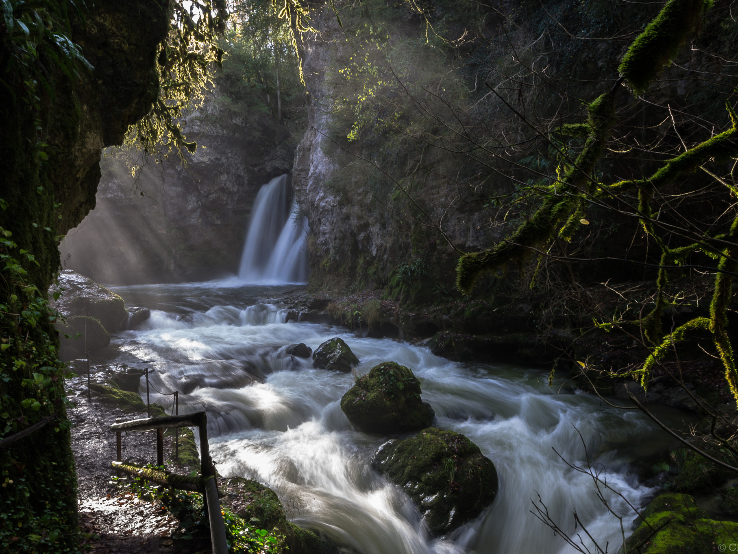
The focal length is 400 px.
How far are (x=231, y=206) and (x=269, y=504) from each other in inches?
970

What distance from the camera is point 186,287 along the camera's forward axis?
988 inches

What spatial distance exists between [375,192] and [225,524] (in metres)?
13.1

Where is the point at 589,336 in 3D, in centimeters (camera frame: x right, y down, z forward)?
(511, 136, 903)

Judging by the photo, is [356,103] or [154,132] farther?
[356,103]

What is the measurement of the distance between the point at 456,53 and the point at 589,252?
7.80m

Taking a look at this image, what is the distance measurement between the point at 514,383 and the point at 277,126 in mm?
23247

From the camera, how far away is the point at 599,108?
6.80 feet

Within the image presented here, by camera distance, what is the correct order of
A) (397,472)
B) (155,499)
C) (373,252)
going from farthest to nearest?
(373,252) → (397,472) → (155,499)

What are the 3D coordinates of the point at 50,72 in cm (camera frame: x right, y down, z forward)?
(-247, -159, 321)

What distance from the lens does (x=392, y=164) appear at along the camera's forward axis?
14.7 metres

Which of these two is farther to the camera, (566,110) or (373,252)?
(373,252)

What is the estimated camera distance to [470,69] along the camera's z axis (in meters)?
12.2

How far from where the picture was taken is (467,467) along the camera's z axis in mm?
5642

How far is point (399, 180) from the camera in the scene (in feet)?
46.1

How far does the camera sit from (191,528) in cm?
331

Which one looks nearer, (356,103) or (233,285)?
(356,103)

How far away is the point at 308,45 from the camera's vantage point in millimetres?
17763

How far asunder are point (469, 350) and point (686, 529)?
699 cm

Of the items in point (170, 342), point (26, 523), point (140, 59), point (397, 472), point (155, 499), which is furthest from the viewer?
point (170, 342)

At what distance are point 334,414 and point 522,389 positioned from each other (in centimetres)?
419

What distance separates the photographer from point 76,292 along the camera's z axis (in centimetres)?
1202

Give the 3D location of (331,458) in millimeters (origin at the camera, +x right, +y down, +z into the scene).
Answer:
(-617, 3075, 6816)
